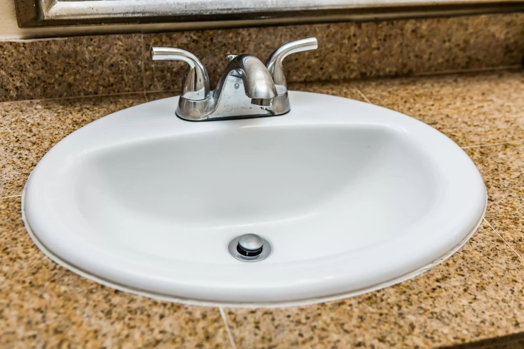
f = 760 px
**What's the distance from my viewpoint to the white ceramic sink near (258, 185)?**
It's 1009 millimetres away.

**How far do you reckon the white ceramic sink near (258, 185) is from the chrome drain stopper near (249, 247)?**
94 millimetres or so.

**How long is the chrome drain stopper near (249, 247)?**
close to 54 millimetres

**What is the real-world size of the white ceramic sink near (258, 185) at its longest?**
I'd say 574 millimetres.

